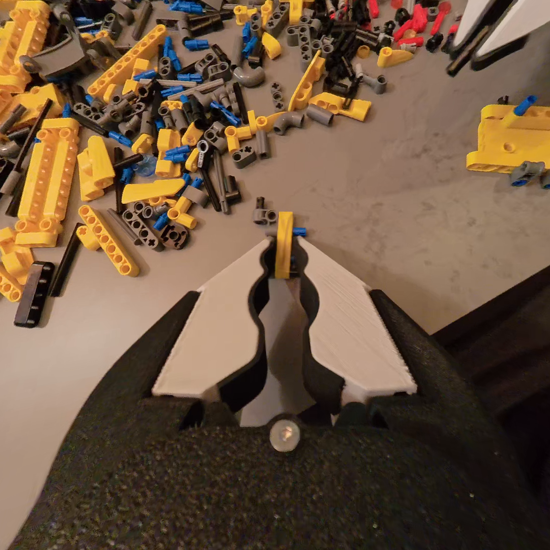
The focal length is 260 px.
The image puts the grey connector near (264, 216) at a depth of 15.6cm.
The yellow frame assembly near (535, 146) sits 14.0cm from the camera.
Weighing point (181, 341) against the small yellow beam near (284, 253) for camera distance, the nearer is point (181, 341).
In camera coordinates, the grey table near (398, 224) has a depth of 15.0cm.
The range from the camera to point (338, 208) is 15.6cm.
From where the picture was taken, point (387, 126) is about 16.1cm away.
